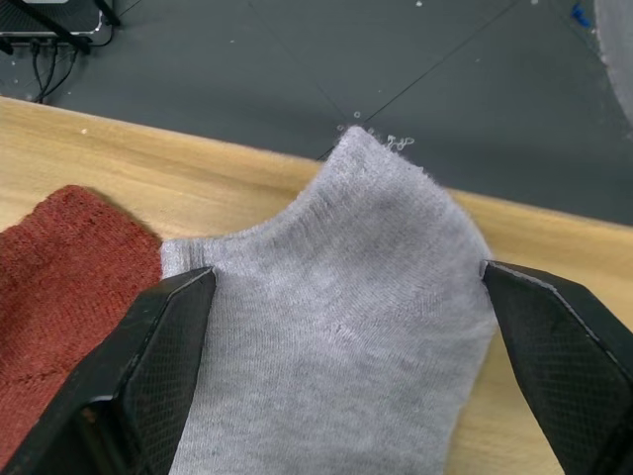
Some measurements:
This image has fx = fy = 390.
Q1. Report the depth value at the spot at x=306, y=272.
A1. about 3.9 in

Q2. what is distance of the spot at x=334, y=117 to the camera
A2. about 29.2 in

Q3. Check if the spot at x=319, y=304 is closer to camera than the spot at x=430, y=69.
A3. yes

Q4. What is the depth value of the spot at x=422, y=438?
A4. about 3.9 in

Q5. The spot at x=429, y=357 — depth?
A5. about 3.9 in

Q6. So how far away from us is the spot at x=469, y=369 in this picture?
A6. about 3.9 in

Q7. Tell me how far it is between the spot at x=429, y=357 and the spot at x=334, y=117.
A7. about 27.3 in

